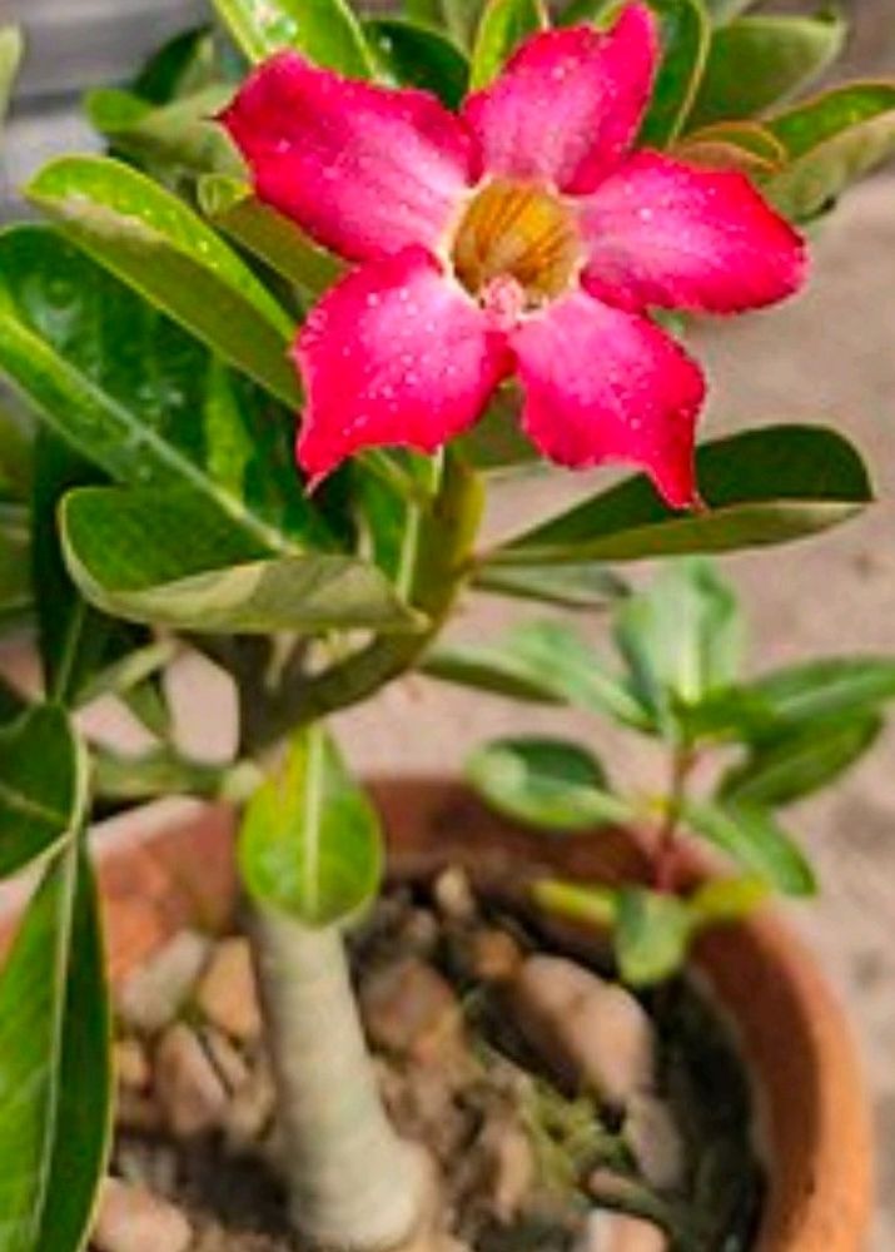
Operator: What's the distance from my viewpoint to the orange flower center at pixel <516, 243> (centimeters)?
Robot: Somewhere near 55.4 centimeters.
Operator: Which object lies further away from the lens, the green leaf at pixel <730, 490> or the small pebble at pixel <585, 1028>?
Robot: My answer is the small pebble.
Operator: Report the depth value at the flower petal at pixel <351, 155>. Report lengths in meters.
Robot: It's about 0.534 meters away.
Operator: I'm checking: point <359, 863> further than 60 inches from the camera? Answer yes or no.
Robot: no
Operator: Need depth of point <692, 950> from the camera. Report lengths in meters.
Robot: Somewhere near 0.826 meters.
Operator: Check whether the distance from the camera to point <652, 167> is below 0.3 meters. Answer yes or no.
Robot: no
